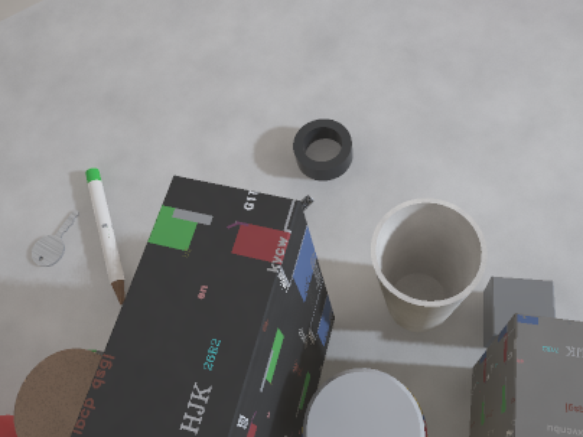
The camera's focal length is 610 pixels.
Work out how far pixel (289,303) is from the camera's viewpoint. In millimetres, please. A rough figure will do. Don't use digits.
Two hundred eighty-two millimetres.

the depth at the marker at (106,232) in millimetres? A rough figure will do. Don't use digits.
Four hundred ninety-three millimetres.

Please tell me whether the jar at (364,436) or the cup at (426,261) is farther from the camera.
The cup.

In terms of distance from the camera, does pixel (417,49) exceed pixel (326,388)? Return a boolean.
True

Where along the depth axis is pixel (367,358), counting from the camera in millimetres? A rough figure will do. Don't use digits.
Four hundred thirty-eight millimetres.

